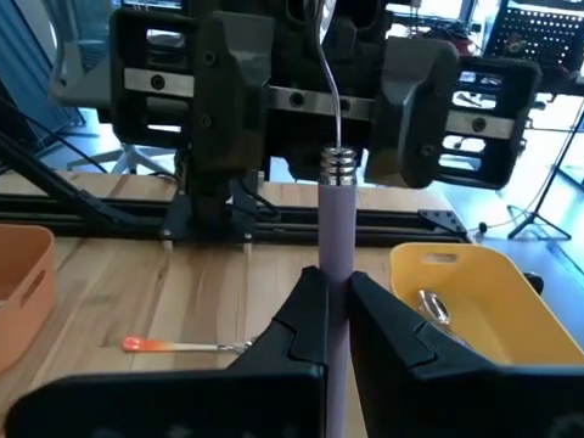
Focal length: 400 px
camera-to-gold spoon near (432,303) distance ... 46 cm
sensor-to-point (5,346) distance ... 36 cm
point (162,129) distance from lens ... 19 cm
the lavender-handled spoon near (335,208)/point (515,340) closer to camera ... the lavender-handled spoon near (335,208)
